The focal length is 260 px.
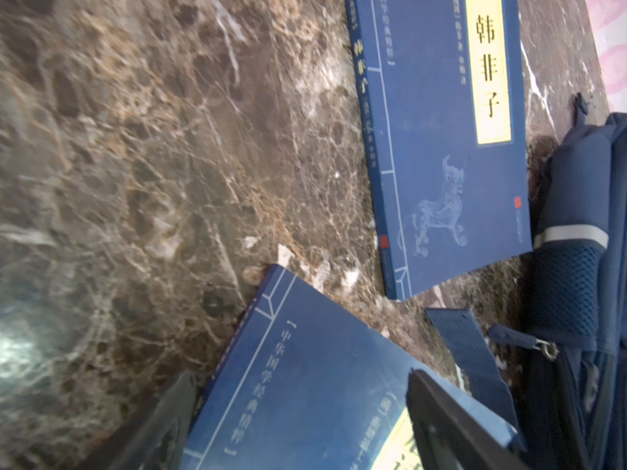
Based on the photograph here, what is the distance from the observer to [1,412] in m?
0.070

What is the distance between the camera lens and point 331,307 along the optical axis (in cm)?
11.5

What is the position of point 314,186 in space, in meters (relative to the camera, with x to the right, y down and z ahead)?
(0.000, -0.022, 0.127)

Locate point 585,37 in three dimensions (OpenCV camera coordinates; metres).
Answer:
(0.321, -0.218, 0.332)

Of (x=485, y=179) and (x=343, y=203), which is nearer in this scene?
(x=343, y=203)

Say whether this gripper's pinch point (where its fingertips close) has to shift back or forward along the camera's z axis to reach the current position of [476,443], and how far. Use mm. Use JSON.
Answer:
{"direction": "back", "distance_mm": 30}

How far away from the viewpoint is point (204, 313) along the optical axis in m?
0.100

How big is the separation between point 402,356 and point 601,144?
239 mm

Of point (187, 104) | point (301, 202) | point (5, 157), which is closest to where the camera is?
point (5, 157)

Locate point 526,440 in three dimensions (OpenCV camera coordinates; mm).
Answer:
(161, 147, 211)

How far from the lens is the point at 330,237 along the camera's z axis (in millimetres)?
132

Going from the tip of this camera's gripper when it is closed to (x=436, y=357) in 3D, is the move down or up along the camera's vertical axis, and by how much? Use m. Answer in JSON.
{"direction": "down", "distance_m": 0.024}

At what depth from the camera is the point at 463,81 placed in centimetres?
16.9

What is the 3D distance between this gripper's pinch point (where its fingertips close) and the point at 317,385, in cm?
2.0

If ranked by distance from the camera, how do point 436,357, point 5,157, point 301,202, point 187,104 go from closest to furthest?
point 5,157 < point 187,104 < point 301,202 < point 436,357

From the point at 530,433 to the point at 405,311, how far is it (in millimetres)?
155

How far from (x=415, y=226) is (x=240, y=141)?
10.3cm

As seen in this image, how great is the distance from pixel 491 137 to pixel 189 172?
0.621 ft

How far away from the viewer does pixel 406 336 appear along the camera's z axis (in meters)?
0.161

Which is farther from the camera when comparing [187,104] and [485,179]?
[485,179]

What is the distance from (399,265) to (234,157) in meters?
0.098

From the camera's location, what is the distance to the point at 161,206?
0.303 ft

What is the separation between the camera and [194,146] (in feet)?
0.323

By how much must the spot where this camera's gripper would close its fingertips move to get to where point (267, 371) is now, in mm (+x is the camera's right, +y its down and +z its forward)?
(-12, -1, 8)

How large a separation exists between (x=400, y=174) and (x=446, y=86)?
0.064m

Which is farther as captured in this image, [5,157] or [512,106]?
[512,106]

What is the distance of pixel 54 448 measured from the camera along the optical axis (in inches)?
2.99
